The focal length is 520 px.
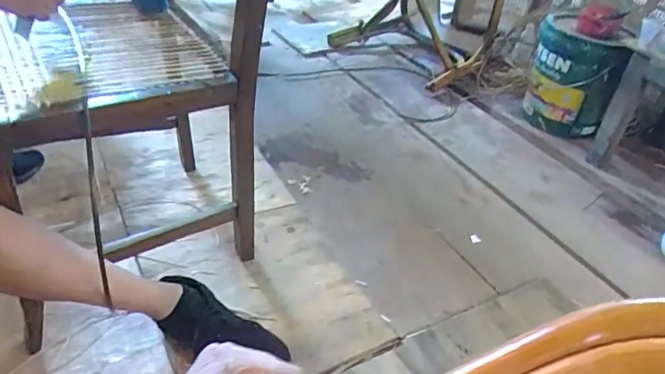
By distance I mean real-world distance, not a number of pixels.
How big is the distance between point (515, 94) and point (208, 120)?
1102mm

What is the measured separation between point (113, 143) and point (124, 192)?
0.584 ft

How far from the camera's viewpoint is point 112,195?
125.9cm

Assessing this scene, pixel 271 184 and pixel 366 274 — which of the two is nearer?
pixel 366 274

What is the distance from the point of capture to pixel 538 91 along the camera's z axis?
5.787 ft

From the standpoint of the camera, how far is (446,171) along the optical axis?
59.58 inches

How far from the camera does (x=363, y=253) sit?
3.971ft

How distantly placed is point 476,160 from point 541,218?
263 millimetres

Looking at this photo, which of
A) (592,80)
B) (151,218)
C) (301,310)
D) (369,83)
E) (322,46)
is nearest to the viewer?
(301,310)

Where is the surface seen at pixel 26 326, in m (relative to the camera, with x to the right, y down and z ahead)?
(-0.532, 0.242, 0.933)

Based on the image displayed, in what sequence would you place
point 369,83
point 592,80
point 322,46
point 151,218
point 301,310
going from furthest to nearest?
point 322,46
point 369,83
point 592,80
point 151,218
point 301,310

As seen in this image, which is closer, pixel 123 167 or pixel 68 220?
pixel 68 220

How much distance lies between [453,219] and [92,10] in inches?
36.94

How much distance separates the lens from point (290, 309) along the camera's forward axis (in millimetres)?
1066

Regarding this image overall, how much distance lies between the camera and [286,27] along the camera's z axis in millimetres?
2700

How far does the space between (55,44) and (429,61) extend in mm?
1566

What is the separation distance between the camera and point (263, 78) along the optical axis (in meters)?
1.936

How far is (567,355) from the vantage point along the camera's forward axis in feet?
1.032

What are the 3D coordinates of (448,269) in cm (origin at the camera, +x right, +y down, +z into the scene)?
(25.9, 18.4, 116.9)

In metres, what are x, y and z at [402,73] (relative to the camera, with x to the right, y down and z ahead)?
(0.259, -0.418, 1.908)

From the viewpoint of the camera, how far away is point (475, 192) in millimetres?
1411

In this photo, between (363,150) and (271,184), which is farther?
(363,150)

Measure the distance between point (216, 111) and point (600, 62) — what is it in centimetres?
115.6
